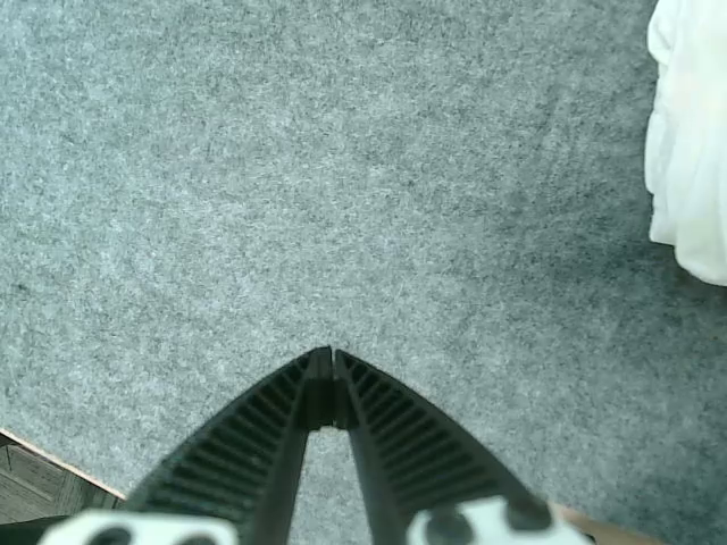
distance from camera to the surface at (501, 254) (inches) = 8.4
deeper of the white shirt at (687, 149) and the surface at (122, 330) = surface at (122, 330)
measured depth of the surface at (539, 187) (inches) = 8.2
